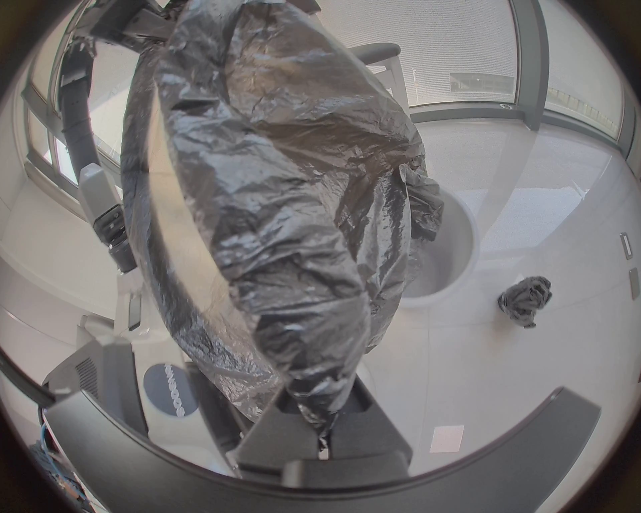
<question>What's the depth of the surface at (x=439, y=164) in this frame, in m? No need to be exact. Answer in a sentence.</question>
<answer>Seen from the camera, the surface at (x=439, y=164) lies at a depth of 0.53 metres.</answer>
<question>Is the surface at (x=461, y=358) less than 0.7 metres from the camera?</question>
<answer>yes</answer>
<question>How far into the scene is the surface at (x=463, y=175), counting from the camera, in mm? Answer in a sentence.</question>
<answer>The estimated depth of the surface at (x=463, y=175) from the camera is 470 millimetres.</answer>
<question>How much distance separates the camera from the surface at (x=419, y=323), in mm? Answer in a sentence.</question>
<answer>From the lens, the surface at (x=419, y=323) is about 384 millimetres away.</answer>
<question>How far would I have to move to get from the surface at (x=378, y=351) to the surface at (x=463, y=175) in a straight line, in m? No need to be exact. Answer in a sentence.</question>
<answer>The distance separating the surface at (x=378, y=351) and the surface at (x=463, y=175) is roughly 0.64 metres.</answer>
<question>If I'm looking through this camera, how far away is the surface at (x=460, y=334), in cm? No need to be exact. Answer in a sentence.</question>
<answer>The distance between the lens and the surface at (x=460, y=334) is 33 centimetres.</answer>
